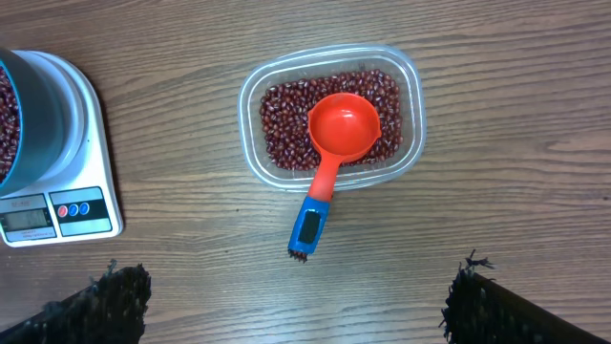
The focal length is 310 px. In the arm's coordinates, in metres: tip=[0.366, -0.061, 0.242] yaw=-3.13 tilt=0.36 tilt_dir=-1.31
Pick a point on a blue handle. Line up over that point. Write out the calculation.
Blue handle: at (308, 225)
Where the gripper would land: (322, 196)
Gap right in the picture ~ -0.010 m
Gap up in the picture ~ -0.023 m
Picture right, in the arm's axes = (cos(yaw), sin(yaw)) = (cos(-3.13), sin(-3.13)) = (-1.000, -0.012)
Picture up, in the arm's axes = (-sin(yaw), cos(yaw)) = (0.012, -1.000)
Move = gap right * picture right + gap up * picture up = -0.010 * (-1.000, -0.012) + (-0.023) * (0.012, -1.000) = (0.010, 0.023) m
New position = tip + move = (0.366, -0.061) + (0.010, 0.023) = (0.376, -0.038) m
Distance to move = sqrt(0.010**2 + 0.023**2) = 0.025 m
Lined up before the move (within 0.02 m)? 0.025 >= 0.02, so no
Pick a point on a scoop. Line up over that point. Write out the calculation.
Scoop: at (342, 116)
Where the gripper would land: (322, 196)
Gap right in the picture ~ 0.017 m
Gap up in the picture ~ 0.071 m
Picture right, in the arm's axes = (cos(yaw), sin(yaw)) = (cos(-3.13), sin(-3.13)) = (-1.000, -0.012)
Picture up, in the arm's axes = (-sin(yaw), cos(yaw)) = (0.012, -1.000)
Move = gap right * picture right + gap up * picture up = 0.017 * (-1.000, -0.012) + 0.071 * (0.012, -1.000) = (-0.016, -0.071) m
New position = tip + move = (0.366, -0.061) + (-0.016, -0.071) = (0.350, -0.132) m
Distance to move = sqrt((-0.016)**2 + (-0.071)**2) = 0.073 m
Lined up before the move (within 0.02 m)? 0.073 >= 0.02, so no
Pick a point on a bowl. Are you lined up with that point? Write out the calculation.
Bowl: at (323, 61)
Where the gripper would land: (322, 196)
Gap right in the picture ~ -0.001 m
Gap up in the picture ~ 0.115 m
Picture right, in the arm's axes = (cos(yaw), sin(yaw)) = (cos(-3.13), sin(-3.13)) = (-1.000, -0.012)
Picture up, in the arm's axes = (-sin(yaw), cos(yaw)) = (0.012, -1.000)
Move = gap right * picture right + gap up * picture up = -0.001 * (-1.000, -0.012) + 0.115 * (0.012, -1.000) = (0.002, -0.115) m
New position = tip + move = (0.366, -0.061) + (0.002, -0.115) = (0.368, -0.176) m
Distance to move = sqrt(0.002**2 + (-0.115)**2) = 0.115 m
Lined up (within 0.02 m)? 0.115 >= 0.02, so no
